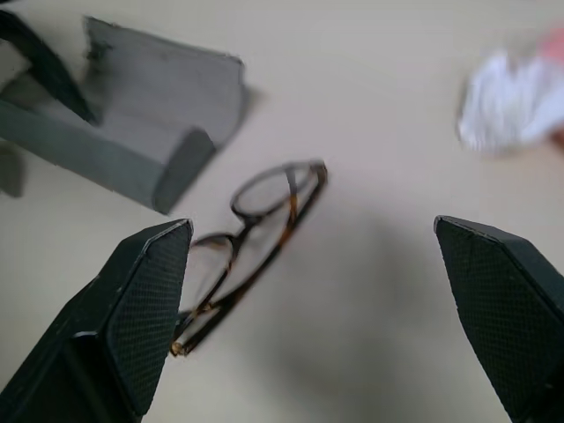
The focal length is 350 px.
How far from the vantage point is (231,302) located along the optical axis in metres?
0.176

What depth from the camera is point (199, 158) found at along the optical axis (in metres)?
0.226

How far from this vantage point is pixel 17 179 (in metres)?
0.232

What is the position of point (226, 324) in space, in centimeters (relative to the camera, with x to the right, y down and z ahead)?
(-2.5, 5.5, 16.8)

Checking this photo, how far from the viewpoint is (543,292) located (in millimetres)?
61

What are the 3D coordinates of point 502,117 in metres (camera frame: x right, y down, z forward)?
(0.138, -0.057, 0.211)

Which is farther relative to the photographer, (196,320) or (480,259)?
(196,320)

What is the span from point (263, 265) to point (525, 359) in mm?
134

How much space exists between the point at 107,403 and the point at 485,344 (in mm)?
77

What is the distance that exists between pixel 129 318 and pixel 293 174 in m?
0.169

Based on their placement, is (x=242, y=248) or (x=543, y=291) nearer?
(x=543, y=291)

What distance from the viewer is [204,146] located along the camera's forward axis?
0.227 metres

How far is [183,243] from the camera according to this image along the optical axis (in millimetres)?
96

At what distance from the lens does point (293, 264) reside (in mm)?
185

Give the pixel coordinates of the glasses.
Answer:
(256,238)

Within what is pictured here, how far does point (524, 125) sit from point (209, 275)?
222 millimetres

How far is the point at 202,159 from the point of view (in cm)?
22.8

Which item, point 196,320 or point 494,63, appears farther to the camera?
point 494,63
